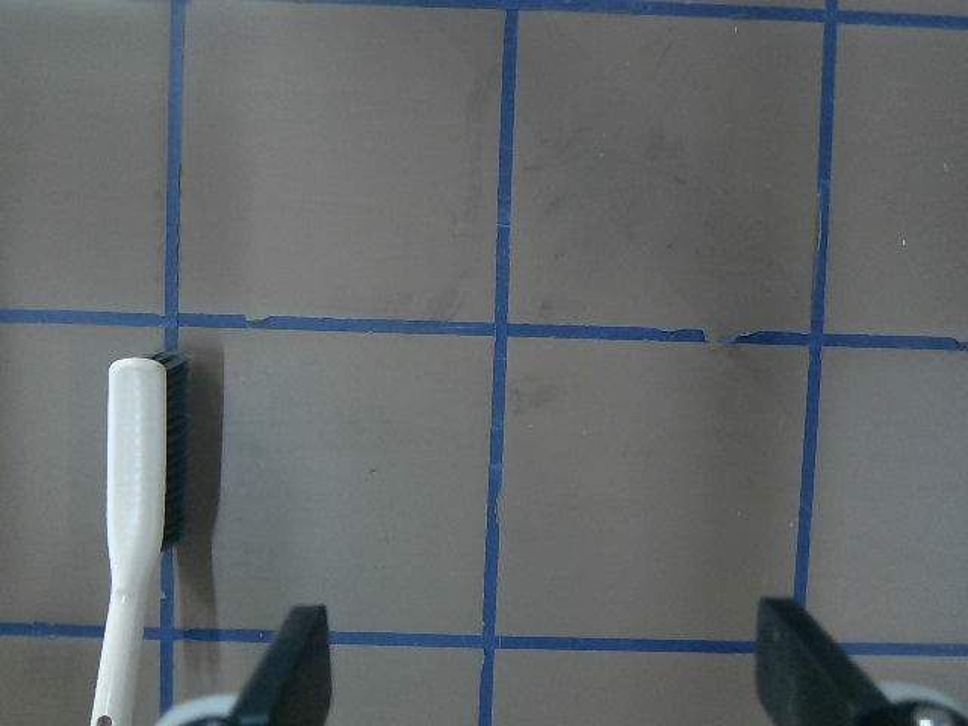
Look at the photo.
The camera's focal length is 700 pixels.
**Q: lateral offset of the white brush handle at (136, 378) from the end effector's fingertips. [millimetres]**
246 mm to the left.

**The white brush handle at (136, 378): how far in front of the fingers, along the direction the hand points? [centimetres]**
30.8 cm.

